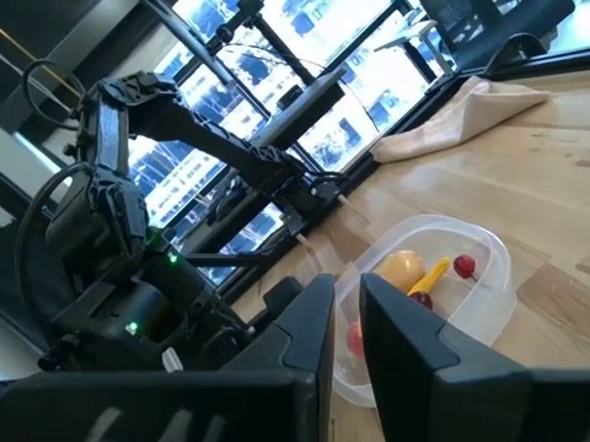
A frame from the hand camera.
> Which is farther out, the spot at (x=344, y=52) or the spot at (x=11, y=368)?
It's the spot at (x=344, y=52).
> Where along the depth axis is the spot at (x=498, y=301), counting from the camera?
0.268 meters from the camera.
> What depth would a depth sensor at the camera report for the spot at (x=243, y=276)?
I'd estimate 0.824 meters.
> What distance is the spot at (x=310, y=36) from the camera at?
Roughly 3.323 meters.
> distance from camera to the spot at (x=521, y=318)?
0.282 meters.
> Depth to the spot at (x=301, y=403), please.
The camera is 0.040 meters from the spot at (x=301, y=403).
